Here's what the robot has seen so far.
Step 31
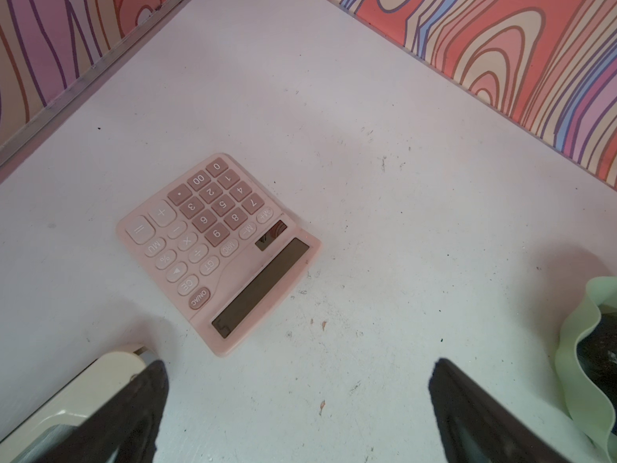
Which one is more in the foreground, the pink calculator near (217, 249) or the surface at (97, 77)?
The pink calculator near (217, 249)
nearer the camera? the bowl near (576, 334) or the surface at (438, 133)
The bowl near (576, 334)
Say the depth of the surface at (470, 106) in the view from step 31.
Approximately 43.2 cm
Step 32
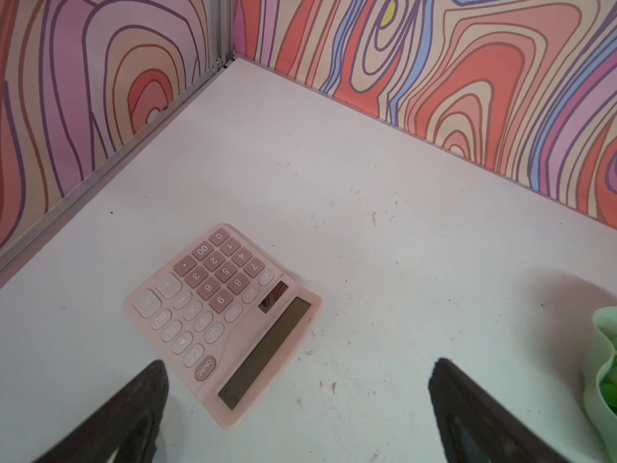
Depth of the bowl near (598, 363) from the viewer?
Approximately 27.2 cm
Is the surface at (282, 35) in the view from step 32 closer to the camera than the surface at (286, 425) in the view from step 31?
No
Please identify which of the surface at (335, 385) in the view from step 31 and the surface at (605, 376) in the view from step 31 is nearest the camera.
The surface at (335, 385) in the view from step 31
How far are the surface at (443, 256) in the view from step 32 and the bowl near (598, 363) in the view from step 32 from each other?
Approximately 16.3 cm
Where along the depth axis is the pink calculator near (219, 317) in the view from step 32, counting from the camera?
Approximately 23.2 cm
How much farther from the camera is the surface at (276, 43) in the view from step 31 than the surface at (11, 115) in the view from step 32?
11.6 cm
